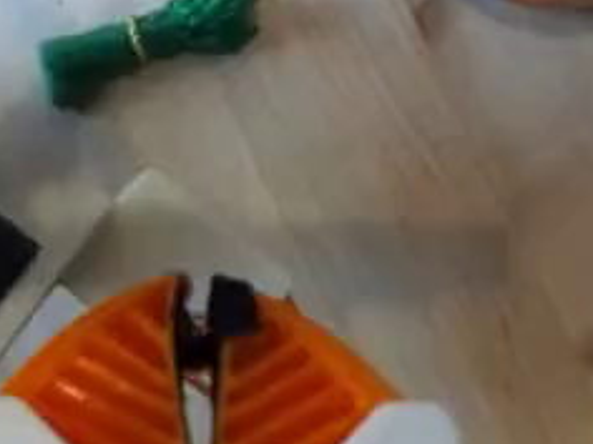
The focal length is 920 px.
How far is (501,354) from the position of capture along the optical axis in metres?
0.427

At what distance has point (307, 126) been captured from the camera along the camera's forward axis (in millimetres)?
424

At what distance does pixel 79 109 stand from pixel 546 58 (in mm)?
211

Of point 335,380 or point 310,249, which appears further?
point 310,249

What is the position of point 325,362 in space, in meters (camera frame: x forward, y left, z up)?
(0.171, -0.005, -0.026)

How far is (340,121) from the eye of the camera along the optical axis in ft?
1.395

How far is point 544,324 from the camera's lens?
1.408ft

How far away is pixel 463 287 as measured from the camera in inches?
16.81

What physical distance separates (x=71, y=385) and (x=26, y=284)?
0.249 ft

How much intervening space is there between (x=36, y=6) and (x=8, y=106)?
0.155 ft

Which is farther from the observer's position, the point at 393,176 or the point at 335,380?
the point at 393,176

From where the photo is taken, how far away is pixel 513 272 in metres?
0.429

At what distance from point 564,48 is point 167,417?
0.330 meters

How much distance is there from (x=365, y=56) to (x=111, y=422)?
29.9 centimetres

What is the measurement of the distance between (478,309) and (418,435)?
279 mm

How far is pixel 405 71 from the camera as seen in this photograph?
429 millimetres

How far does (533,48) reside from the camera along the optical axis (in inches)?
17.13

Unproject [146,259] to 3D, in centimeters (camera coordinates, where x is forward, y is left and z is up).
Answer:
(24.2, 4.0, -1.0)

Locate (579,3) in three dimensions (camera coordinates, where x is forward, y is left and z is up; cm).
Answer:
(41.6, -11.8, 9.2)

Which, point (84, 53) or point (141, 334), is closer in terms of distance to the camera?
point (141, 334)

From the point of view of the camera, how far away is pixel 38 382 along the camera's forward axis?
16.0 cm
